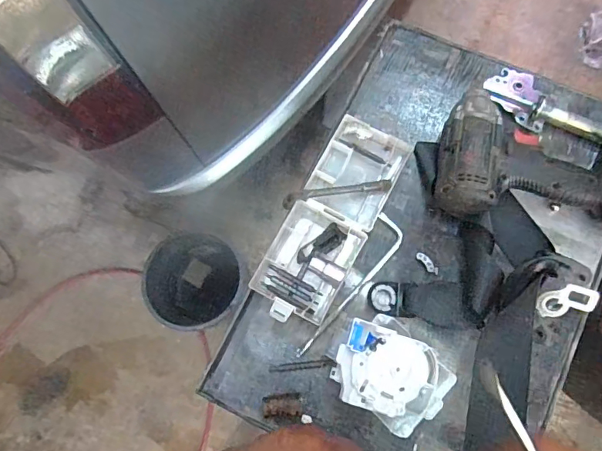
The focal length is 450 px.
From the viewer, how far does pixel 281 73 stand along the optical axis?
1465 mm

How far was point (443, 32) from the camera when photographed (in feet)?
5.347

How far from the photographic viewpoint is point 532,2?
1.604m

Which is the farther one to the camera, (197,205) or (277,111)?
(197,205)

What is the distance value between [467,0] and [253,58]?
2.827 ft

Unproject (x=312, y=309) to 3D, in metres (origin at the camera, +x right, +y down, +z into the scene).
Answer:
(0.013, 0.087, 0.473)

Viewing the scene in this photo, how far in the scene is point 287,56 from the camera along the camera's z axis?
4.751 ft

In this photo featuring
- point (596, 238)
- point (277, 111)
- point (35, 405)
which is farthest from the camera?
point (35, 405)

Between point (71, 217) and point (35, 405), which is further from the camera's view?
point (71, 217)

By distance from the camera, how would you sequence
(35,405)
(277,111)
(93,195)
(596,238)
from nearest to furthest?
(596,238)
(277,111)
(35,405)
(93,195)

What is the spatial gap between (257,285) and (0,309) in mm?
1340

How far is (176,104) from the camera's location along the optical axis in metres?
1.292

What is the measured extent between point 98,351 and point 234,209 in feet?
1.954

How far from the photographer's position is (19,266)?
4.998ft

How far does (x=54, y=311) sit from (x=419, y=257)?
130.7 centimetres

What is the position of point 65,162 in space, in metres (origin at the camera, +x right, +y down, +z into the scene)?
(-0.770, -0.206, 1.540)

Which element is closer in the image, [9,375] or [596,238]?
[596,238]

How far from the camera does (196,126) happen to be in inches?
54.21

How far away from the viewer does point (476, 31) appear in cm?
160.7

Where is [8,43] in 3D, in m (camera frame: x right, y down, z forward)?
(-0.367, -0.229, 0.595)

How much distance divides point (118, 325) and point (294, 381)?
1.116 metres

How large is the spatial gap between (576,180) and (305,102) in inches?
32.41

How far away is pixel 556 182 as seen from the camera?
17.39 inches
